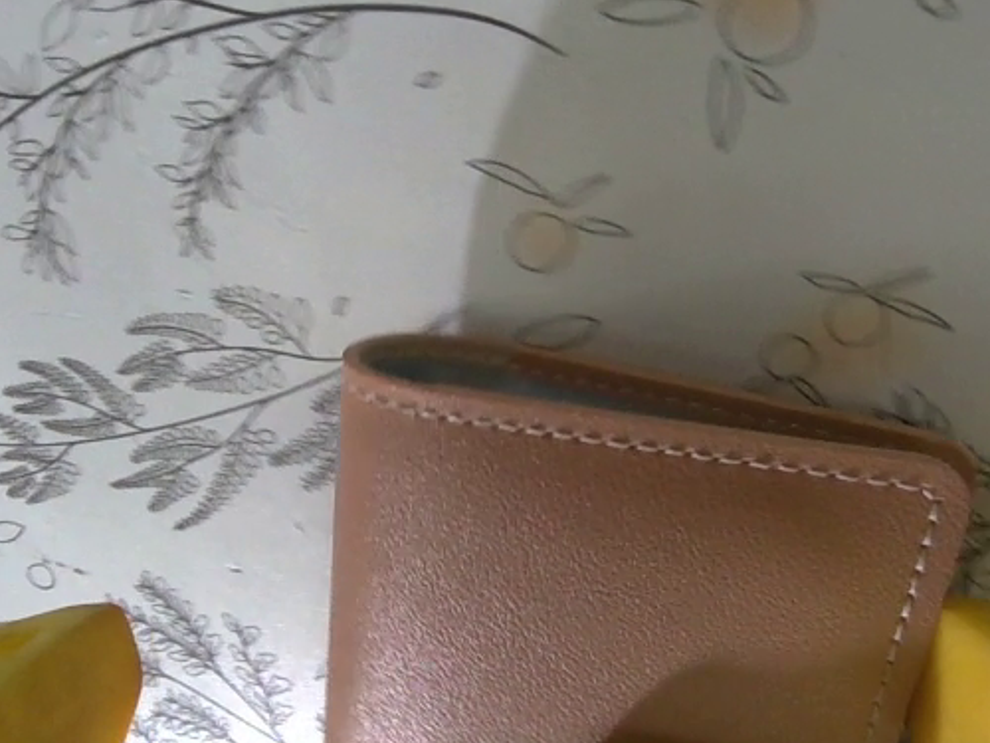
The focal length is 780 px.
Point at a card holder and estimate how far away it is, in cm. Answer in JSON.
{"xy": [636, 603], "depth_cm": 8.9}
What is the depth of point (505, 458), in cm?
8.7
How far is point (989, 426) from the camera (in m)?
0.09
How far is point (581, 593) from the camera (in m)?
0.09
